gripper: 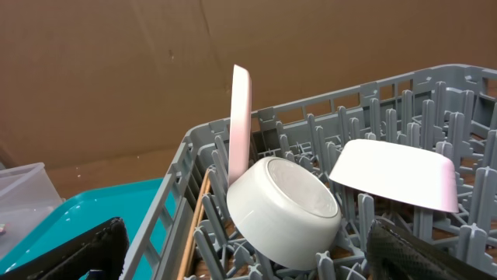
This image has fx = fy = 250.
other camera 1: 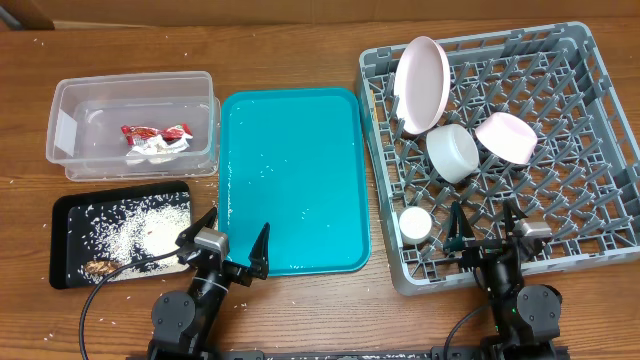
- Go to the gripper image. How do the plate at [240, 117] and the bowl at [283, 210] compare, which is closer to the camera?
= bowl
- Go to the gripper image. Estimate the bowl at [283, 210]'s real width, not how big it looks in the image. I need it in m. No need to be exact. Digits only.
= 0.10
